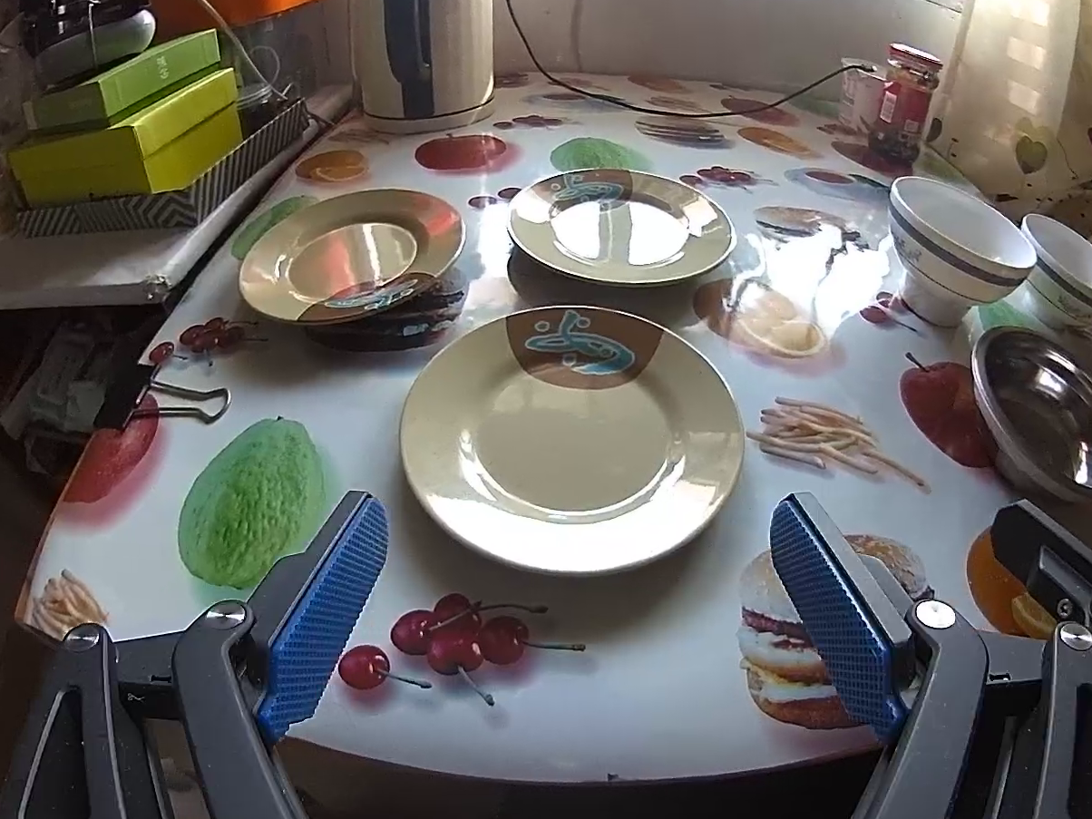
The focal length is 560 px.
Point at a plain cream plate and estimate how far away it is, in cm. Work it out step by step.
Pixel: (610, 226)
Edge pixels: (509, 226), (732, 226)
Span in the image = 732 - 509 = 223 px
Actual span ~ 14.7 cm
Distance = focal length * actual span / span in the image = 560 * 14.7 / 223 = 36.9 cm
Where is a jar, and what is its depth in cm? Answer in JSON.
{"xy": [912, 79], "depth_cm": 47.0}
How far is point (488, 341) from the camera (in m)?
0.275
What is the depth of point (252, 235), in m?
0.365
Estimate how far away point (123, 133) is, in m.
0.328
